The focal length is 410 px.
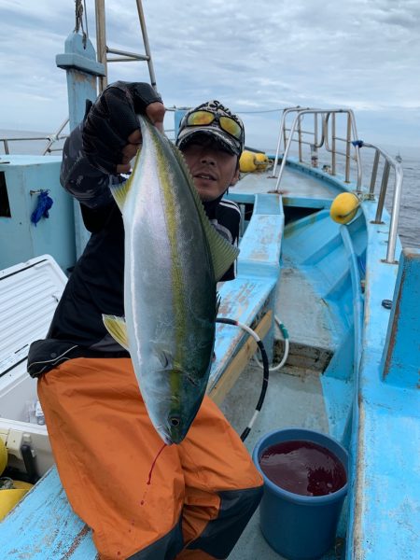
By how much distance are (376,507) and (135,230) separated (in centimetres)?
122

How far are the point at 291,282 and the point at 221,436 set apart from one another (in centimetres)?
414

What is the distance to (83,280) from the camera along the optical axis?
6.32 ft

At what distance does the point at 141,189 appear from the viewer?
1386mm

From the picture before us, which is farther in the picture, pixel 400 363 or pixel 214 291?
pixel 400 363

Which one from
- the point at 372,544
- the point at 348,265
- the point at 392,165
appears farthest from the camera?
the point at 348,265

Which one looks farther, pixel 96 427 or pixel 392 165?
pixel 392 165

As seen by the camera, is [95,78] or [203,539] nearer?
[203,539]

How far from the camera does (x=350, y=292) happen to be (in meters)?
4.93

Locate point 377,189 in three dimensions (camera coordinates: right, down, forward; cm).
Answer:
(886, -476, 2180)

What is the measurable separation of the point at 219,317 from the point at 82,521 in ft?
5.80

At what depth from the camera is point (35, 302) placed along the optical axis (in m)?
3.47

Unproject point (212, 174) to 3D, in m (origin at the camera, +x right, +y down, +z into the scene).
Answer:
(0.01, -0.52, 2.01)

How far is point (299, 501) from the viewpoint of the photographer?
211 centimetres

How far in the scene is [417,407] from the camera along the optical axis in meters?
1.81

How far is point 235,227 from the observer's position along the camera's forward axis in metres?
2.56

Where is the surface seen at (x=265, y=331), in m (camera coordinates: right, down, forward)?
(0.49, 0.46, 3.65)

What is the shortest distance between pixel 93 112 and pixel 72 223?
17.5 feet

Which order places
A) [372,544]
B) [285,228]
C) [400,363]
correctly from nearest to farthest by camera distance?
[372,544] → [400,363] → [285,228]

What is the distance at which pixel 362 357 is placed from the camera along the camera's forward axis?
220 centimetres

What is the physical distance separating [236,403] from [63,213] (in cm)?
406

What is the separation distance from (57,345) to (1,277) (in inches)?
71.6

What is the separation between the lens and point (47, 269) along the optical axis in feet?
12.3
